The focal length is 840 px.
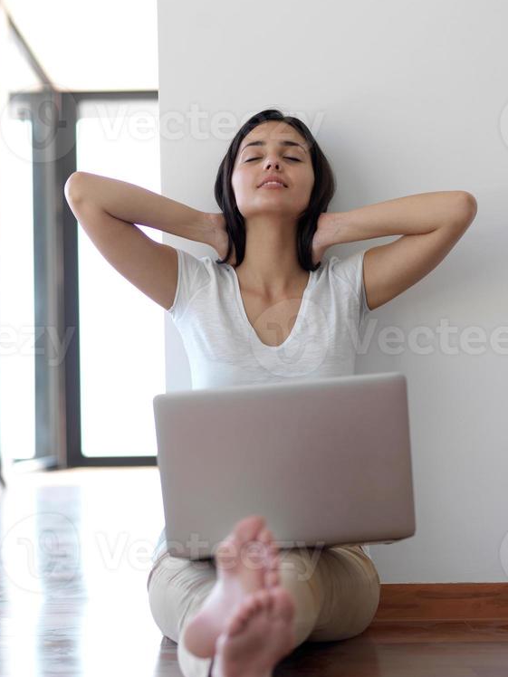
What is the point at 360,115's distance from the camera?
1.97 metres

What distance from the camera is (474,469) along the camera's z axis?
1.93 metres

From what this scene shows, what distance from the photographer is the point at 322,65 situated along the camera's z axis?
6.47 feet

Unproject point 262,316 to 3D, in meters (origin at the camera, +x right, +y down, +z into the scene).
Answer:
(0.02, -0.05, 1.86)

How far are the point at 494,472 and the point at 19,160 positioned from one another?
168 inches

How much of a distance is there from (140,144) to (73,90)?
2.71ft

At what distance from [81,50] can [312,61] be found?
3981 millimetres

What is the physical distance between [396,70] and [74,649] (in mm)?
1455

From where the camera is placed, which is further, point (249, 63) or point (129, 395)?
point (129, 395)

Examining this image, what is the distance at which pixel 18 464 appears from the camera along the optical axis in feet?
17.3

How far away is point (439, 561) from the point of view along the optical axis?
192 centimetres

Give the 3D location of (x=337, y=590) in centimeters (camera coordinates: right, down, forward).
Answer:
(15, 46, 153)

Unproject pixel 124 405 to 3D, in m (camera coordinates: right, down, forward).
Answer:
(-0.94, 0.49, 6.03)

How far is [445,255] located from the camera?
6.00 feet

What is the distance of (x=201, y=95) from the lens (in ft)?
6.47

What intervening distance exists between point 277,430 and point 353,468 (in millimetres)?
133

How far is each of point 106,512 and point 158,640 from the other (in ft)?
6.43

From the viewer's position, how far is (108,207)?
1.80 m

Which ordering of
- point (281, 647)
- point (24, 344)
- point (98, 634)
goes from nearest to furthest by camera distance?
point (281, 647) < point (98, 634) < point (24, 344)

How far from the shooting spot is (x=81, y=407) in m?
6.16

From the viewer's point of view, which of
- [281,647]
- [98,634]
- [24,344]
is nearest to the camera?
[281,647]

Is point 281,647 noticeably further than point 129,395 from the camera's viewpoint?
No
